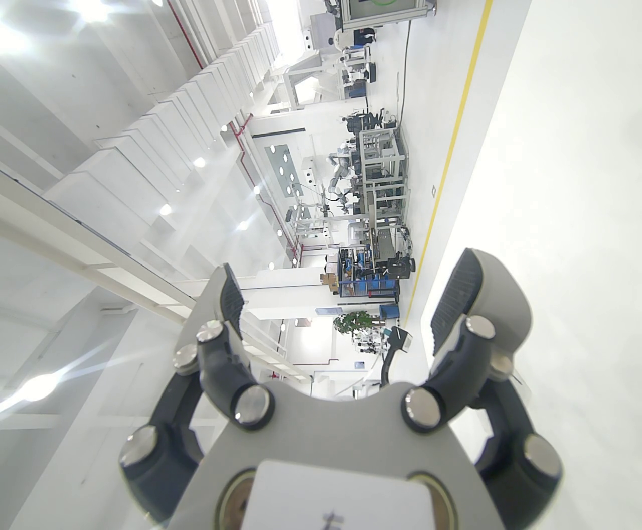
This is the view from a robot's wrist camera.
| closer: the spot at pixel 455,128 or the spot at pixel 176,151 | The spot at pixel 455,128 |
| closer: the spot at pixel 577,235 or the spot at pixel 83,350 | The spot at pixel 577,235 |
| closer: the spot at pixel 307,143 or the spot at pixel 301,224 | The spot at pixel 301,224 |
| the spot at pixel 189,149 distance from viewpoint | 3.89 m |
